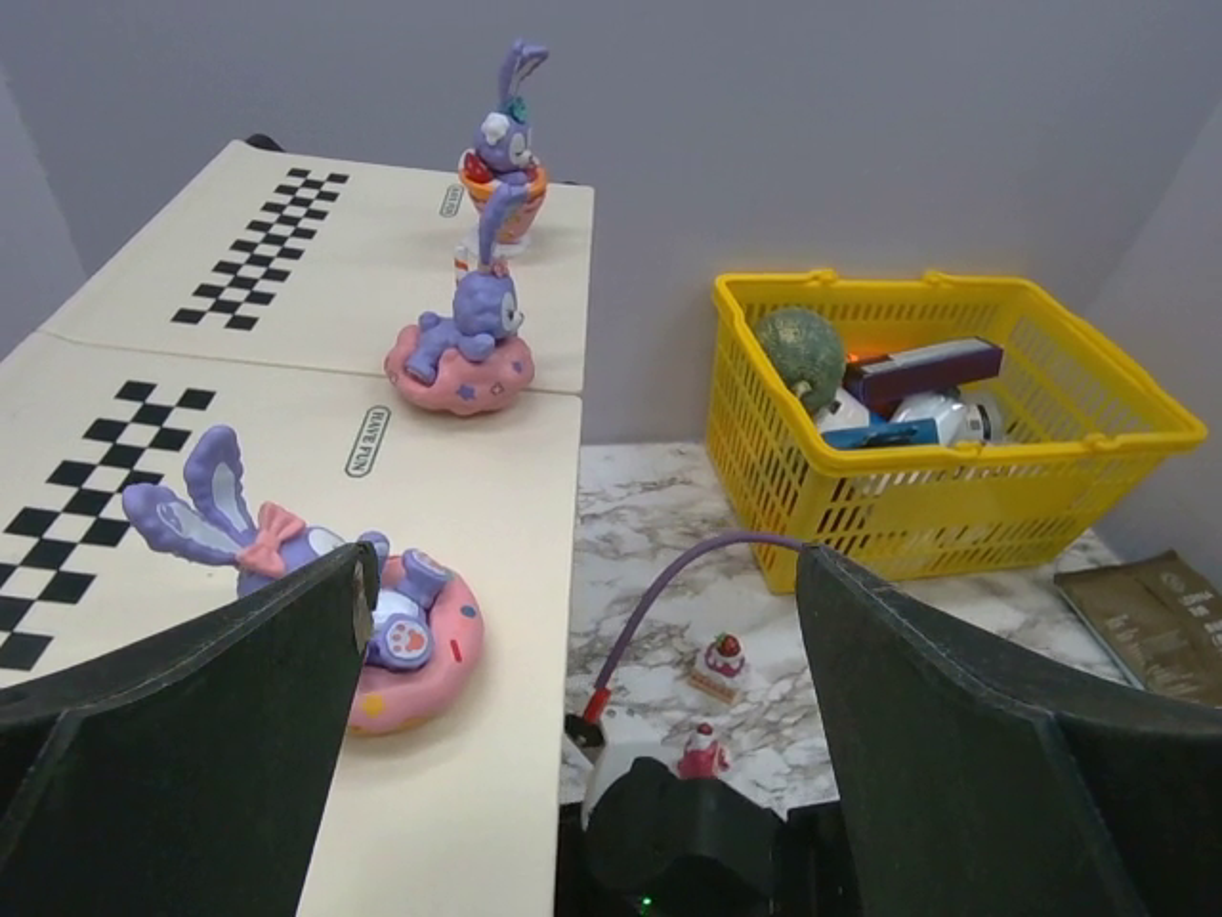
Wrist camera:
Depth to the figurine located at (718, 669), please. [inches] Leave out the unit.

28

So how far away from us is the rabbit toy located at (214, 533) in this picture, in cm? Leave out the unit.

19

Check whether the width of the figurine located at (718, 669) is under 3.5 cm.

nope

